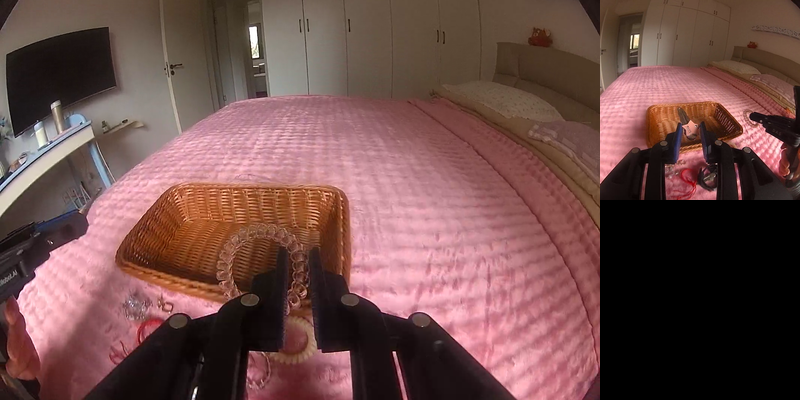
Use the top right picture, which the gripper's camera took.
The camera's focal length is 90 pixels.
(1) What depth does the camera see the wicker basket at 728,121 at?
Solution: Along the camera's viewing axis, the wicker basket at 728,121 is 13 inches out.
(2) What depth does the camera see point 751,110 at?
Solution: Along the camera's viewing axis, point 751,110 is 21 inches out.
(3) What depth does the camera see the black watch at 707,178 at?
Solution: Along the camera's viewing axis, the black watch at 707,178 is 7 inches out.
